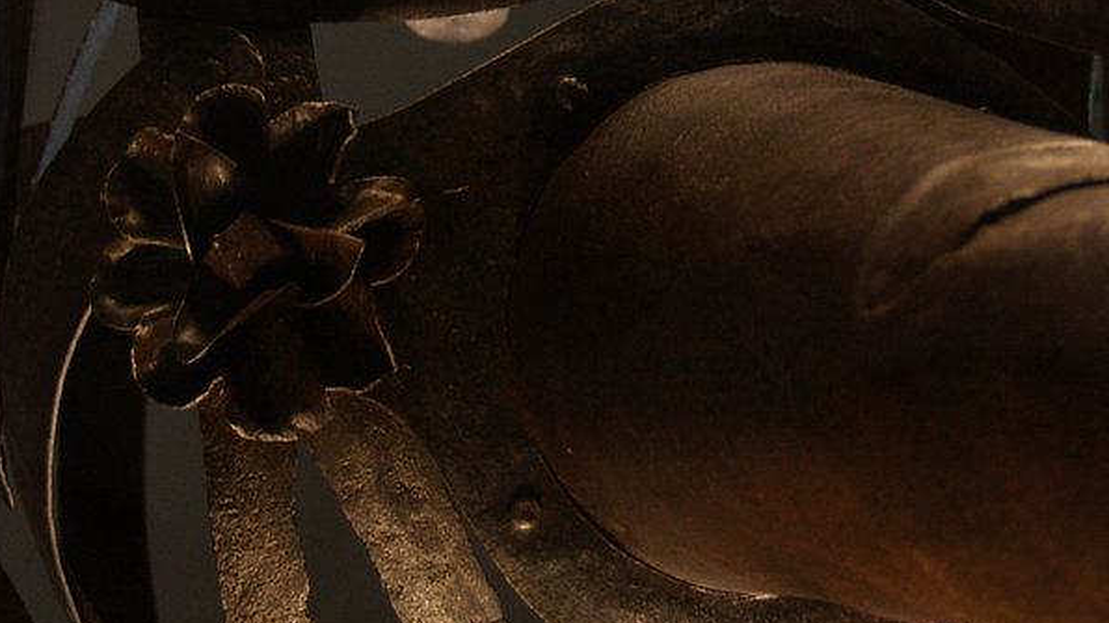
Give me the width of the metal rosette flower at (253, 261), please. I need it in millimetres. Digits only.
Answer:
55
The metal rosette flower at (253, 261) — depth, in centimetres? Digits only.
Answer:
68.6
